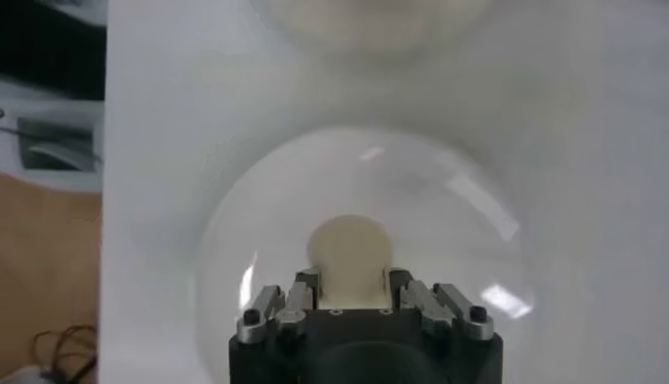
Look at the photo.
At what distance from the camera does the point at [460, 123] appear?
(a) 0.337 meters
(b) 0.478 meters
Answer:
a
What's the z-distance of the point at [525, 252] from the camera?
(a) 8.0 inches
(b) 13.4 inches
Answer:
b
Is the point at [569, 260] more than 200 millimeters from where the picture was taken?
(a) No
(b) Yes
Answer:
b
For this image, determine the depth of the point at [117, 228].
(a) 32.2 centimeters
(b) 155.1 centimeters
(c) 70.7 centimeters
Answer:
a
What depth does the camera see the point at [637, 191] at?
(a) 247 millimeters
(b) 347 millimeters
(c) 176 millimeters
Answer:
b
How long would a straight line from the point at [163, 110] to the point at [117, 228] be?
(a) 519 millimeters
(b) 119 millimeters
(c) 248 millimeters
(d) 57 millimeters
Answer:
b
